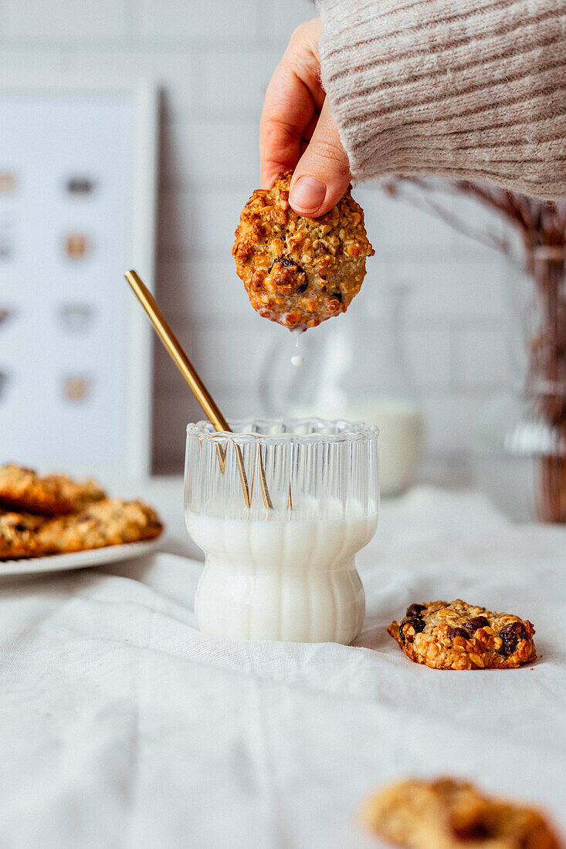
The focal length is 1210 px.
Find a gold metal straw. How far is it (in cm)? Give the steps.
Location: (195, 383)
Opposite edges: (129, 271), (269, 509)
Apparent span = sqrt((269 - 129)**2 + (509 - 271)**2) = 276 px
True span ~ 11.8 cm
Distance = focal length * true span / apparent span = 1210 * 11.8 / 276 = 51.7 cm
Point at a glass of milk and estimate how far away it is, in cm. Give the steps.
Location: (283, 537)
Opposite edges: (278, 639), (286, 421)
Apparent span = sqrt((286 - 278)**2 + (639 - 421)**2) = 218 px
True span ~ 8.9 cm
Distance = focal length * true span / apparent span = 1210 * 8.9 / 218 = 49.4 cm
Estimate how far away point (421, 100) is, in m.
0.47
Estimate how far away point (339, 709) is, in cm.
40.0
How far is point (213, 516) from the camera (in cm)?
49.5
